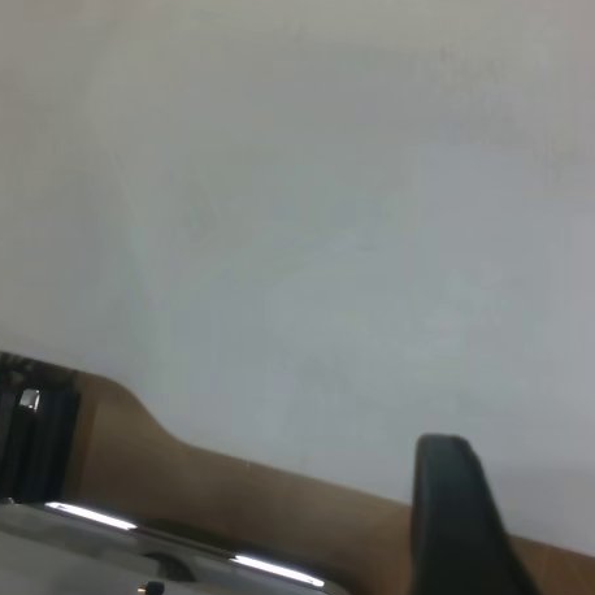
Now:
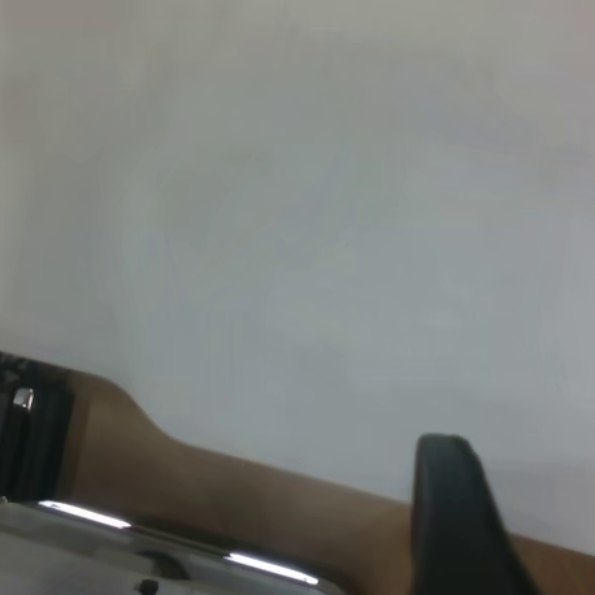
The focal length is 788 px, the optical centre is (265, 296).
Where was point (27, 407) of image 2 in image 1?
[34, 408]
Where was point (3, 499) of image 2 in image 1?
[9, 500]
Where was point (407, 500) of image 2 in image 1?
[408, 502]
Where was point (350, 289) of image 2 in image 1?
[353, 291]
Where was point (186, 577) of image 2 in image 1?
[192, 579]
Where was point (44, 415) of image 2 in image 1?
[51, 416]
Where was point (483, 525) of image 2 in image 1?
on the gripper
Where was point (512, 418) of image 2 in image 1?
[516, 421]
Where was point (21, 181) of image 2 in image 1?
[26, 184]
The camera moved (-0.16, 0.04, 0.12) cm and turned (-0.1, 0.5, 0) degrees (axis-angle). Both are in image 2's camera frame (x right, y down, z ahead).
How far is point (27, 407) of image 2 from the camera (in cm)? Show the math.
Same point in image 1: (34, 408)
Lens distortion: small
Corrected for the turn = (34, 408) rotated by (0.1, -0.5, 0) degrees = (27, 407)
Disparity in x = 27 - 27 = 0 px, too small to triangulate
Estimated depth: about 135.1 cm
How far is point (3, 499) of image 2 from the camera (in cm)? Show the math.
Same point in image 1: (9, 500)
Lens distortion: small
Corrected for the turn = (9, 500) rotated by (0.1, -0.5, 0) degrees = (1, 499)
Disparity in x = 1 - 3 = -2 px, too small to triangulate
Estimated depth: about 130.4 cm
